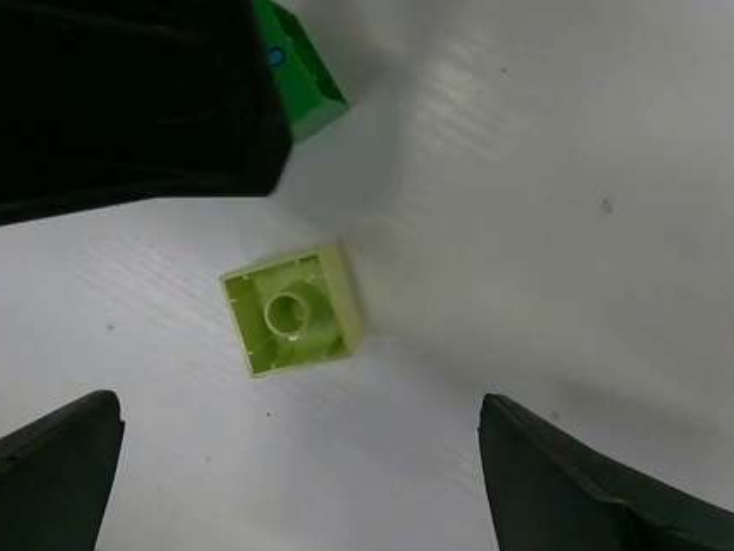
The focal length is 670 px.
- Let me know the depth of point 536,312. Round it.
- 0.20 meters.
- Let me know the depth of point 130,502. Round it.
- 0.24 meters.
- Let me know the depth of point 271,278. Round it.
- 0.20 meters.
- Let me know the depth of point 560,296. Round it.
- 0.20 meters.
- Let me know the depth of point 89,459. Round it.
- 0.12 meters.
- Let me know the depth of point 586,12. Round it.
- 0.18 meters.
